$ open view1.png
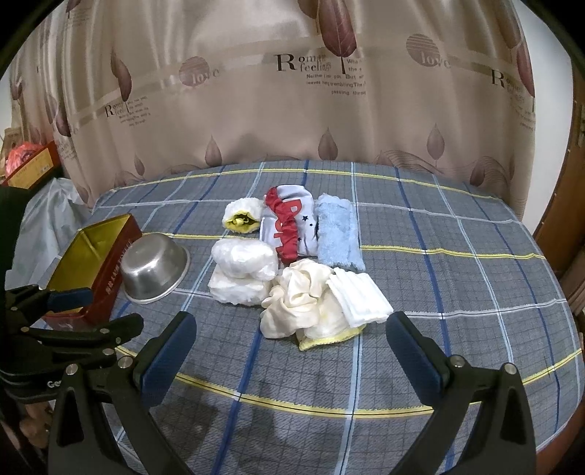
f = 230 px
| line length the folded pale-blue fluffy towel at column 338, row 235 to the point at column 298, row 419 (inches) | 7.9 |
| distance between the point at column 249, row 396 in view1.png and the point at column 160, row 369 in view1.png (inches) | 5.6 |
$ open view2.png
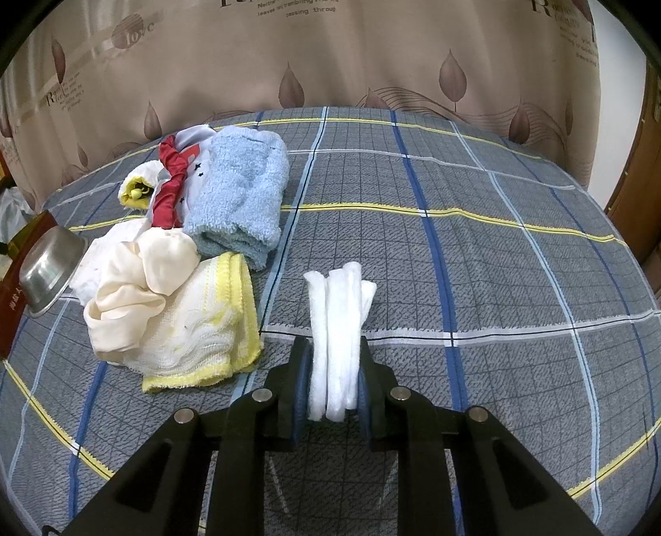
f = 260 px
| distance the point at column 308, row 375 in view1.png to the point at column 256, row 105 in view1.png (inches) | 19.9 |
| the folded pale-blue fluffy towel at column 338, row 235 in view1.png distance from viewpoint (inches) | 10.2 |
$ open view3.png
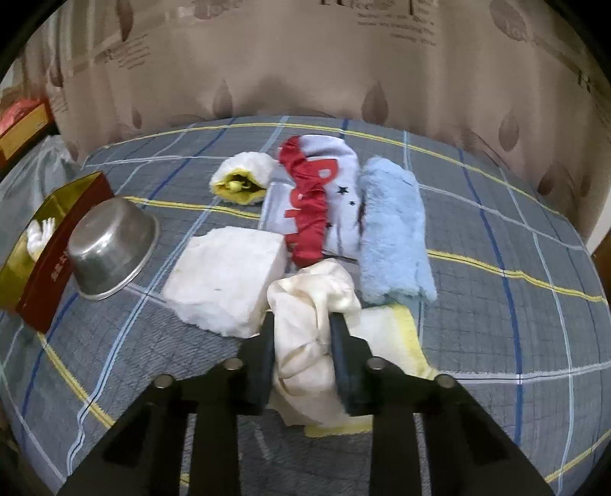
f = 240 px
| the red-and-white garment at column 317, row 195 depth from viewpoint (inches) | 6.7 |
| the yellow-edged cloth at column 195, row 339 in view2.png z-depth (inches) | 3.9 |
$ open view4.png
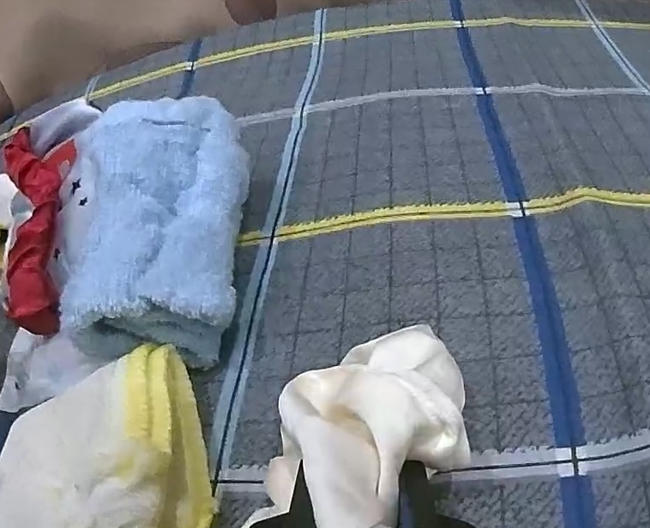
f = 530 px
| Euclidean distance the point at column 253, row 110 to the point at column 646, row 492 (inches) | 11.6 |
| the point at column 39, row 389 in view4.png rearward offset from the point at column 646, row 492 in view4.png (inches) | 3.1 |
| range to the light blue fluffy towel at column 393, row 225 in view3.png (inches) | 5.5 |
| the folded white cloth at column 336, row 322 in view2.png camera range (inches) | 4.2 |
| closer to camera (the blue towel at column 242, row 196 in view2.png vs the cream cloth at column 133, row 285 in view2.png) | cream cloth |
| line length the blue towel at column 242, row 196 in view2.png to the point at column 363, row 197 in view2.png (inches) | 4.2 |
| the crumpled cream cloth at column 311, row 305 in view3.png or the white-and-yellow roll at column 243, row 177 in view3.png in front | crumpled cream cloth |
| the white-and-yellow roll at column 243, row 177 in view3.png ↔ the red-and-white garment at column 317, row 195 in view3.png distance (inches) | 3.4 |
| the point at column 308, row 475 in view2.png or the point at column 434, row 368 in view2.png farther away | point at column 434, row 368 in view2.png |
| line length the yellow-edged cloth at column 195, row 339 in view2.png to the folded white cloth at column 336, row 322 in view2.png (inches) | 2.4 |
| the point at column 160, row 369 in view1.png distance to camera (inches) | 2.6 |
